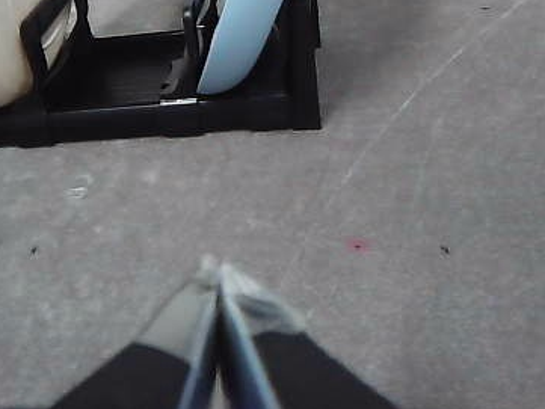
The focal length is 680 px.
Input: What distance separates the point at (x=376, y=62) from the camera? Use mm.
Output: Around 443 millimetres.
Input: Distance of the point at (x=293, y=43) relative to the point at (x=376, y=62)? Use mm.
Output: That's roughly 85 millimetres.
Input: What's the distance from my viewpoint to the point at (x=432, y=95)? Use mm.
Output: I'd estimate 404 millimetres.
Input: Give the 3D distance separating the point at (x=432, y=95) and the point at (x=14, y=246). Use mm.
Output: About 249 millimetres apart.
